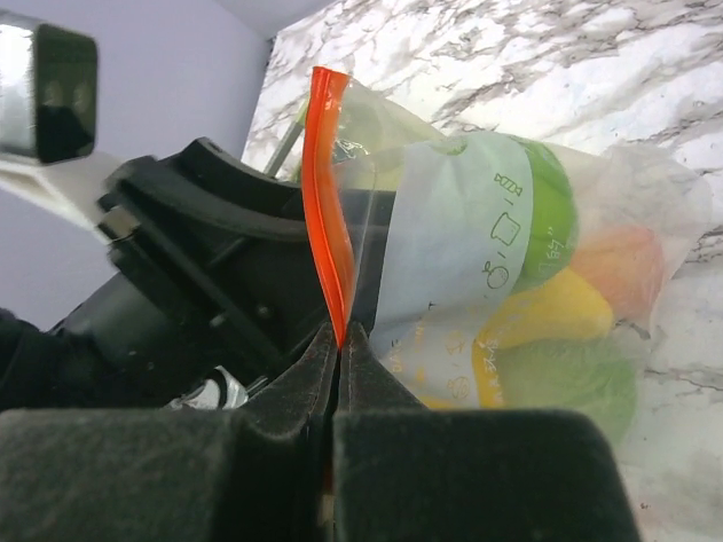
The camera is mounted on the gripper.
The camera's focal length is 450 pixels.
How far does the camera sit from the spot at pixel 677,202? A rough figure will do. 33 cm
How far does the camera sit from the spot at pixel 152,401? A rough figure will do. 18 cm
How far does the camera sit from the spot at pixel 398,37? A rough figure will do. 62 cm
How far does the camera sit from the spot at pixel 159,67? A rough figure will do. 77 cm
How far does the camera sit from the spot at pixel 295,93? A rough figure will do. 76 cm
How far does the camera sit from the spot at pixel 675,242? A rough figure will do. 33 cm
